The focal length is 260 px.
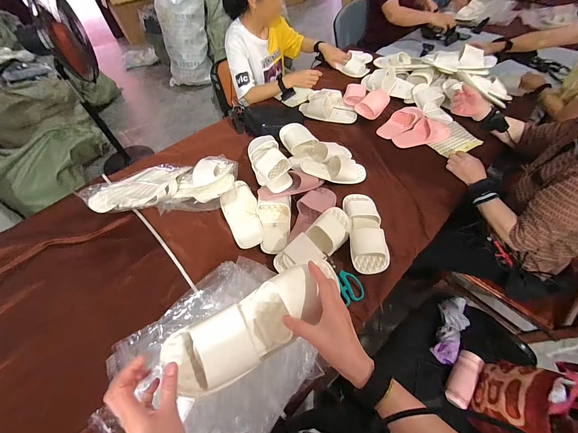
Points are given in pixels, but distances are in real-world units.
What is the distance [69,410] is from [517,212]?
1.290 meters

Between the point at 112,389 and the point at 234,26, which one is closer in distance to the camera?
the point at 112,389

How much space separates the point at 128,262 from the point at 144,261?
0.051m

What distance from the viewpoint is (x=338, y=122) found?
42.18 inches

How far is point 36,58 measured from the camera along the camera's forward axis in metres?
1.828

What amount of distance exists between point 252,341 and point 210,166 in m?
0.585

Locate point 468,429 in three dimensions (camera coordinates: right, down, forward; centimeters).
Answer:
(51.1, 60.8, 72.6)

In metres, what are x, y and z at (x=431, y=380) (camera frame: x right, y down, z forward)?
(0.457, 0.528, 0.819)

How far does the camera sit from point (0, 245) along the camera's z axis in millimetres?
825

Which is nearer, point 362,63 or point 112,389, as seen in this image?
point 112,389

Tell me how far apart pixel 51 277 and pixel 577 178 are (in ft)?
4.583

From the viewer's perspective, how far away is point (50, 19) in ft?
4.503

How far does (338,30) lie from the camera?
74.28 inches

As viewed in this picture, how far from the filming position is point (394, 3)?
62.70 inches

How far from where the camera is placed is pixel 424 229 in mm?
741

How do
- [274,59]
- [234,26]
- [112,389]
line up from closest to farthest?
[112,389] < [234,26] < [274,59]

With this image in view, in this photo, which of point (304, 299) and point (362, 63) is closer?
point (304, 299)

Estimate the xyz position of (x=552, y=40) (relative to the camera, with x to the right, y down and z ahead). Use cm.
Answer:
(117.4, -78.2, 113.6)

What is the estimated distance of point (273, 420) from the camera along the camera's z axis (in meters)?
0.482

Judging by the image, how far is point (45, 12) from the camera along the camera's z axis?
4.450 feet

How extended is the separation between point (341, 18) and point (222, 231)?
192.3cm

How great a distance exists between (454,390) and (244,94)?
1.395m

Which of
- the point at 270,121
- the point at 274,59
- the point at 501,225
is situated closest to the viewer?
the point at 501,225
